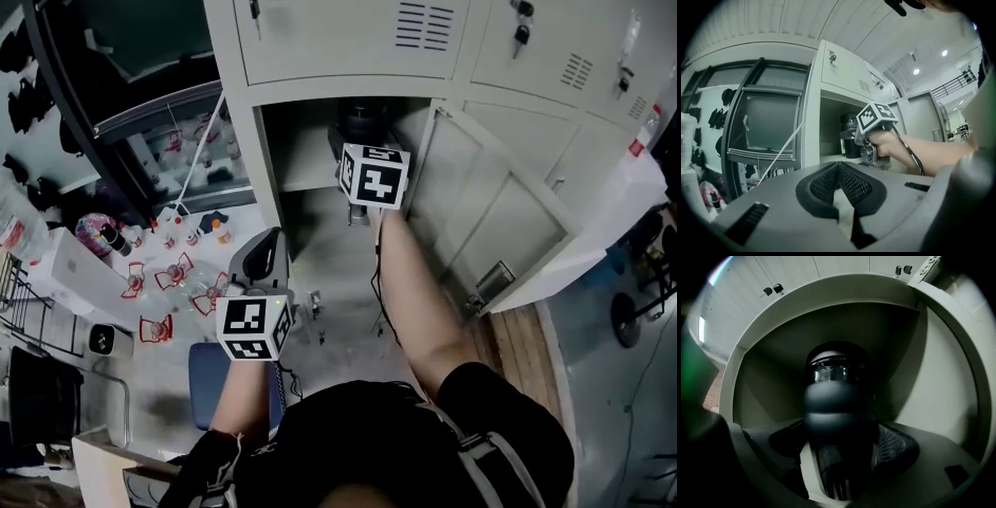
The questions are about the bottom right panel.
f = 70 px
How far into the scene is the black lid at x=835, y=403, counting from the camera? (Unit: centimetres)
around 7.2 centimetres
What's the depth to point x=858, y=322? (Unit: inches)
around 3.3 inches
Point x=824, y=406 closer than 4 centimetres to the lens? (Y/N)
N
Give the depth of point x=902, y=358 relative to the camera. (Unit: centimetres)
around 9.5 centimetres
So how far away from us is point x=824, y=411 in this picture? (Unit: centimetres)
around 7.4 centimetres
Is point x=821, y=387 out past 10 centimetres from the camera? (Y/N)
N
